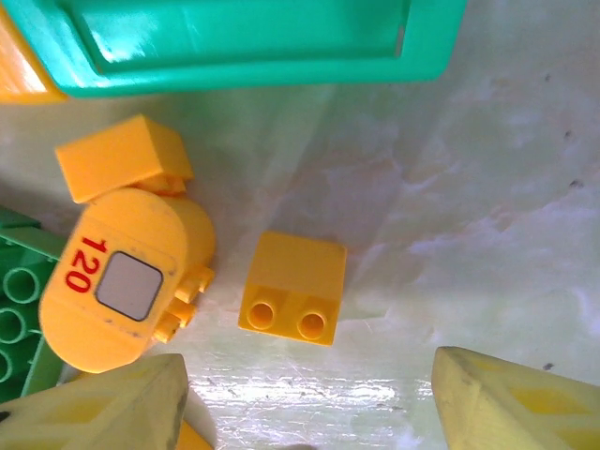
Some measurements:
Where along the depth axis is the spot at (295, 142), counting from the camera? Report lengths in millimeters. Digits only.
143
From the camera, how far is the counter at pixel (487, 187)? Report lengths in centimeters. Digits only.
14.0
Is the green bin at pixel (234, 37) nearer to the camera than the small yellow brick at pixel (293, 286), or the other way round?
green bin
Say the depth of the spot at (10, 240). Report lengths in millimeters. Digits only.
129
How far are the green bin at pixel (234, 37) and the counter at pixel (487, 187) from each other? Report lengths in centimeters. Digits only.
10.6
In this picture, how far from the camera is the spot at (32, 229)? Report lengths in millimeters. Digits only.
143
